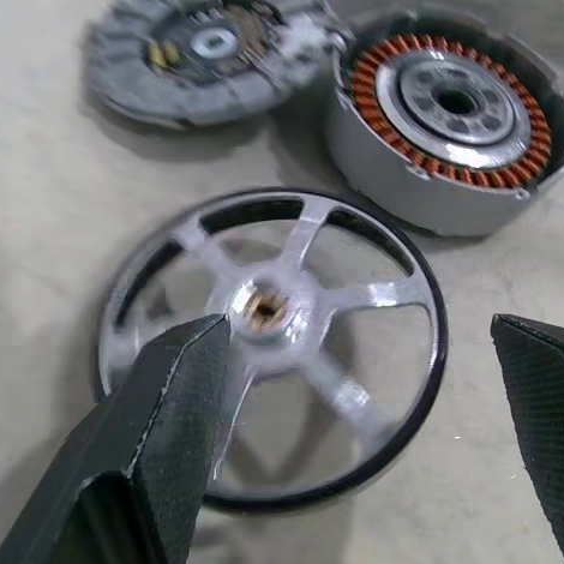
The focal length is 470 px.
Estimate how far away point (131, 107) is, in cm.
15.5
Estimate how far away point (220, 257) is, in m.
0.144
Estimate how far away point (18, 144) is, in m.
0.152
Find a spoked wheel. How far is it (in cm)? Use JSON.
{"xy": [277, 306], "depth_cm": 13.7}
